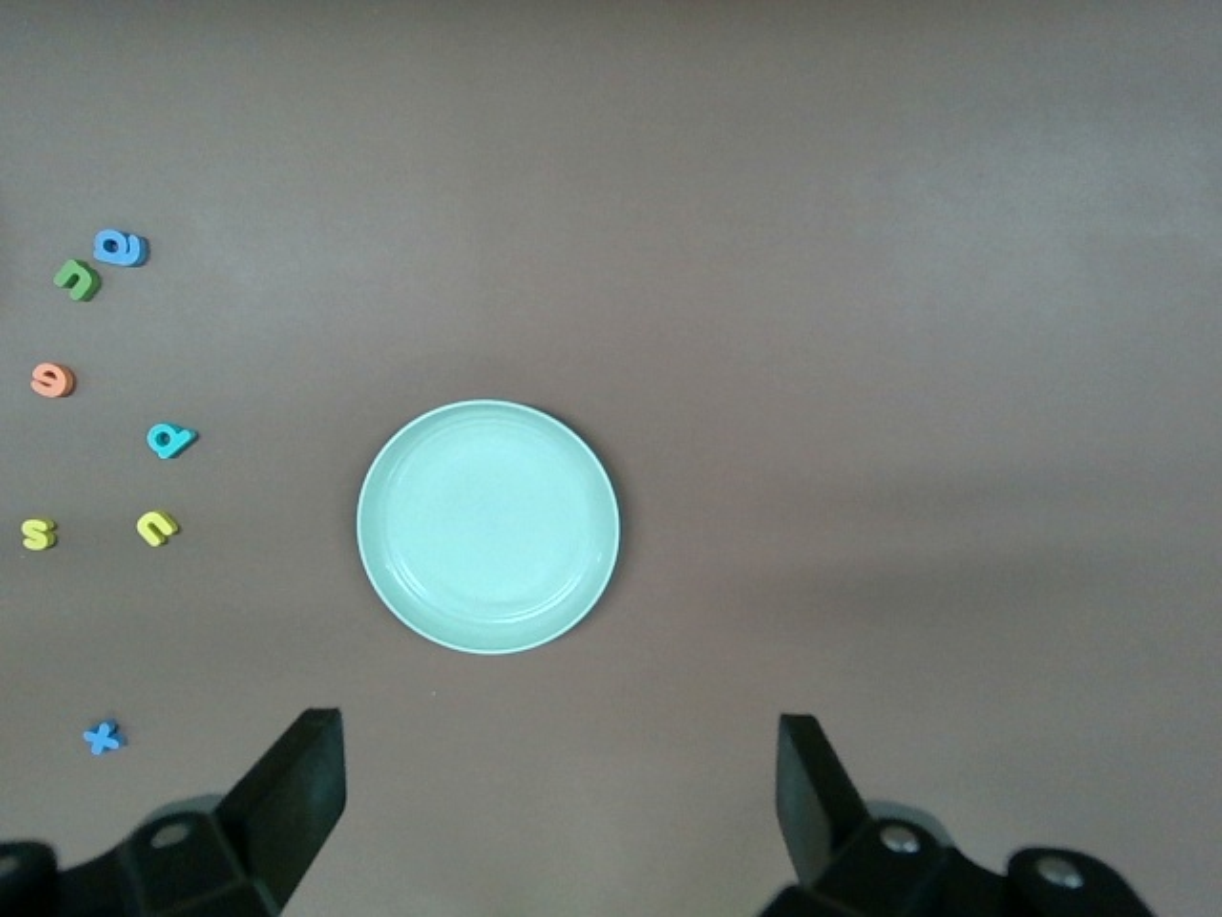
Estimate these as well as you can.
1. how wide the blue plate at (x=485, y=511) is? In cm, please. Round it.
20
